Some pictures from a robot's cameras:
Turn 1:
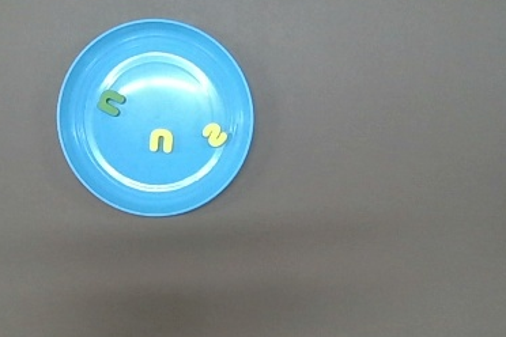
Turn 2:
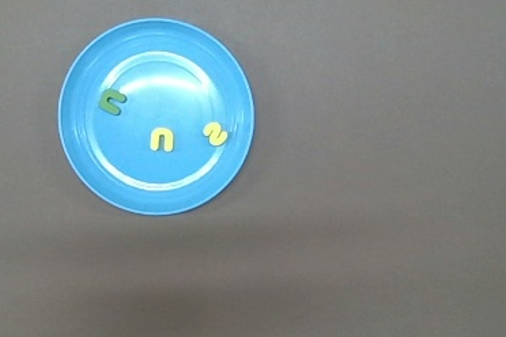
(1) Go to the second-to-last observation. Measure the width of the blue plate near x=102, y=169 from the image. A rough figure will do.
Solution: My estimate is 8 in.
